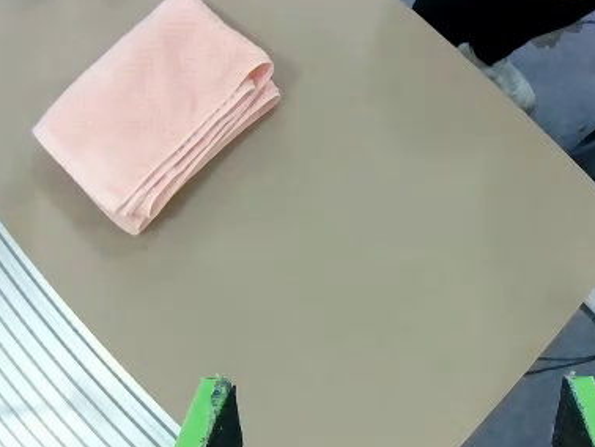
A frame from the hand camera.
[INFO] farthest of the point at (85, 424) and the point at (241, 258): The point at (85, 424).
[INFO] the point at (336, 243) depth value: 27.2 inches.
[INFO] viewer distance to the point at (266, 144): 28.1 inches.
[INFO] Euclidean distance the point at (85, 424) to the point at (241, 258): 15.2 inches.
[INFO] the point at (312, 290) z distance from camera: 26.9 inches.
